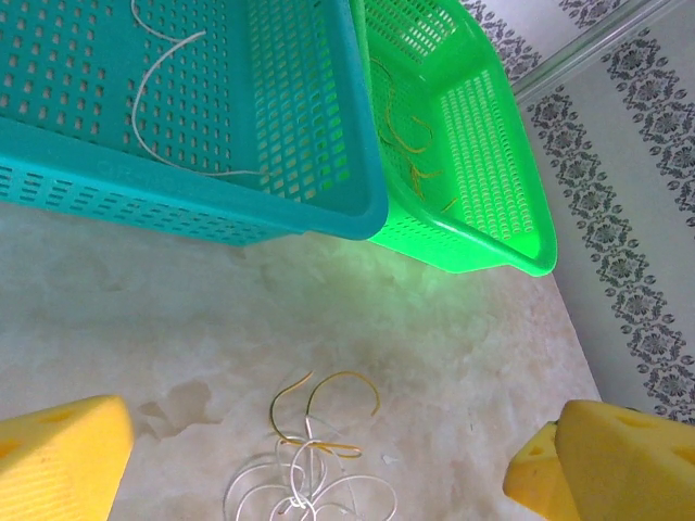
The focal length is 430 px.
Measured from the fingertips, the green basket at 476,216 is 44 cm away.
In the end effector's own frame, reaching the teal basket at 264,94 takes a move of 6 cm left, 4 cm up and 29 cm forward.
